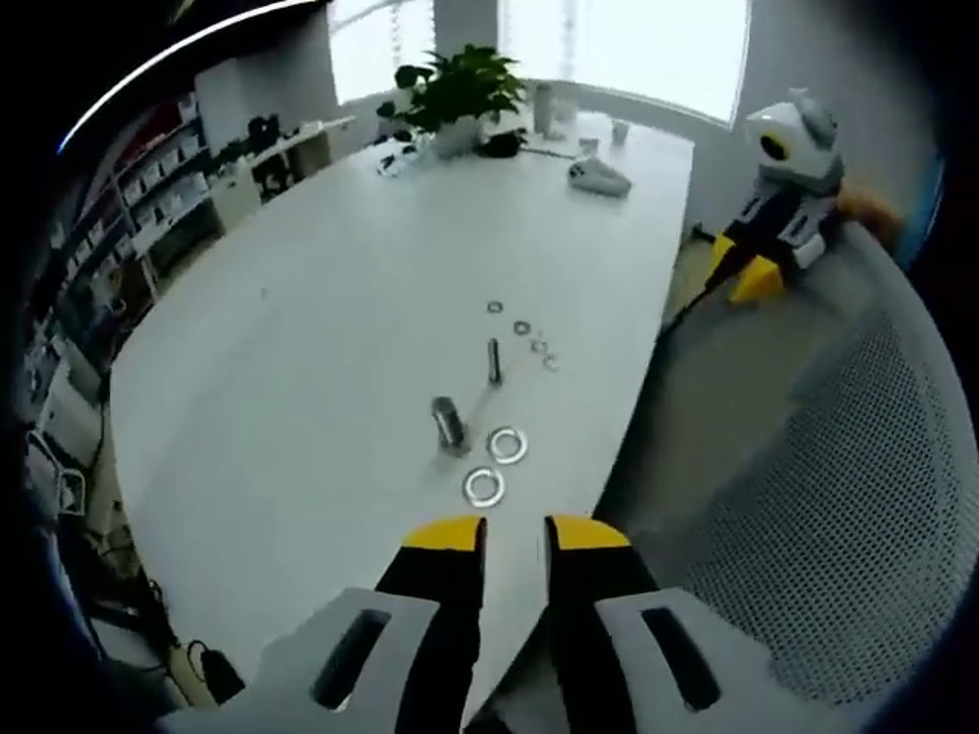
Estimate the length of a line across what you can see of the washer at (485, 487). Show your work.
True size ≈ 3.6 cm
Endpoints: (462, 487), (504, 487)
Apparent size = 504 − 462 = 42 px
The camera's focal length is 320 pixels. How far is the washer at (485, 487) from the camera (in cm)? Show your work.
Depth = focal length × true size / apparent size = 320 × 3.6 / 42 = 27.4 cm
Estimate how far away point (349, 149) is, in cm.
248.8
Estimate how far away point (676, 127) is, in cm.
152.2
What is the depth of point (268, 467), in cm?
26.5
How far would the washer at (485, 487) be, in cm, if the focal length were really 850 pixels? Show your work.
Depth = focal length × true size / apparent size = 850 × 3.6 / 42 = 72.9 cm
